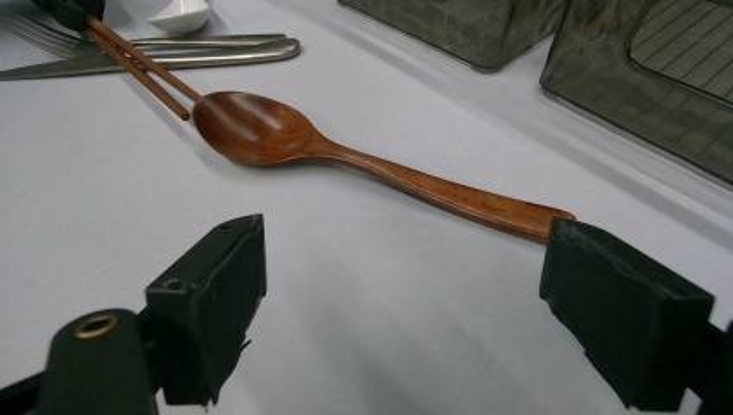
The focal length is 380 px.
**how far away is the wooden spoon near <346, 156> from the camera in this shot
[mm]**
170 mm

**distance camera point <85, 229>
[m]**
0.17 m

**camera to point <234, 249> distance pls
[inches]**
3 in

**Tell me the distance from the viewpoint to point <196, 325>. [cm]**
6 cm

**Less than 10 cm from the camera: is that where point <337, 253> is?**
No

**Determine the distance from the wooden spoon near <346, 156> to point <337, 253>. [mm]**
45 mm

